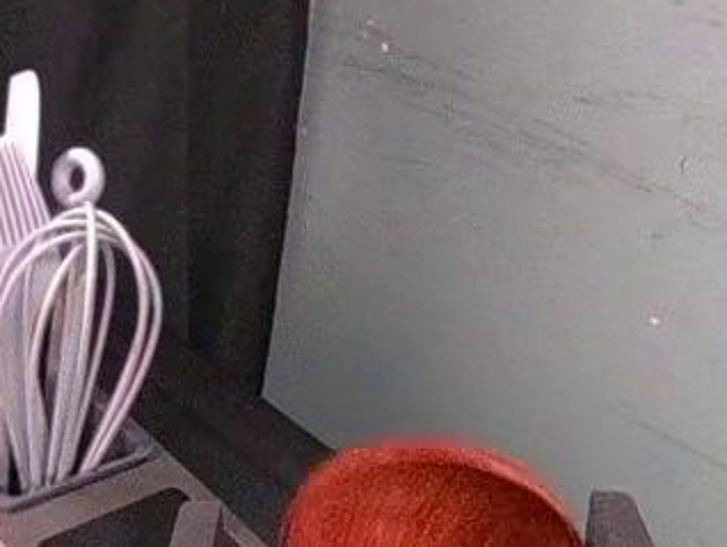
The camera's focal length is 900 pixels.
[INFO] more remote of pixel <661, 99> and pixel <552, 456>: Pixel <552, 456>.
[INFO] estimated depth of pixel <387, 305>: 92.3 cm.
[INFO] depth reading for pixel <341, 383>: 99.3 cm.
